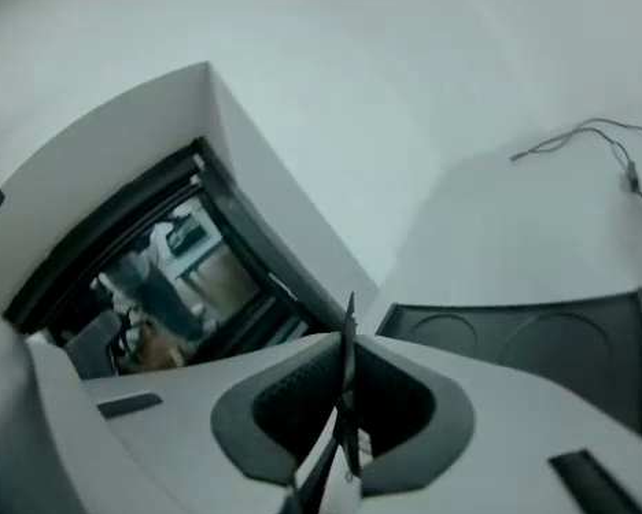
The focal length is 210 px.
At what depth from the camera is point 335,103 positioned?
421mm

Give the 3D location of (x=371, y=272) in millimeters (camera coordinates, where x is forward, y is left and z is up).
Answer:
(420, -103, -32)

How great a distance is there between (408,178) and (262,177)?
38.3cm

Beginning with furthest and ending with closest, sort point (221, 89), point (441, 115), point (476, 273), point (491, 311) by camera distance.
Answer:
point (441, 115) > point (221, 89) > point (476, 273) > point (491, 311)

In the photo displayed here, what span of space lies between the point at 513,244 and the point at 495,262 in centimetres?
4.1

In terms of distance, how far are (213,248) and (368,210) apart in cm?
115.9

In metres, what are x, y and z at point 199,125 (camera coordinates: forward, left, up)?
(0.465, 0.344, 0.349)

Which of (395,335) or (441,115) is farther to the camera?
(441,115)

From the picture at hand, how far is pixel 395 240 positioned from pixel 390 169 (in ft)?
0.626

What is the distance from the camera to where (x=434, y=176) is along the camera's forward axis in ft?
1.898

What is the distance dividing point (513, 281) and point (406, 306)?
0.147 metres

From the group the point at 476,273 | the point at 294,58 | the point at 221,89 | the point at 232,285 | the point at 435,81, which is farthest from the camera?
the point at 232,285

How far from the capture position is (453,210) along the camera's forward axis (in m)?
0.423

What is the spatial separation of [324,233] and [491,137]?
0.629 metres

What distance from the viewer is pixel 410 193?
51.1cm

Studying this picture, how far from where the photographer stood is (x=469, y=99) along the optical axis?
43.0 centimetres

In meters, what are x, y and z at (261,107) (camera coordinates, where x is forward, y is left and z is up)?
(0.339, 0.124, 0.287)

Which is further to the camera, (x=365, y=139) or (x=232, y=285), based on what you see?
(x=232, y=285)

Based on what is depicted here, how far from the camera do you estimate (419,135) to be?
22.45 inches

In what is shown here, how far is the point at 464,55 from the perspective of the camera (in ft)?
1.131

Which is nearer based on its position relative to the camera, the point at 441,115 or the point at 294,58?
the point at 294,58

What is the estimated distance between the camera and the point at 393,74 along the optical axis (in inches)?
20.78

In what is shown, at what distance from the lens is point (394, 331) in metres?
0.218
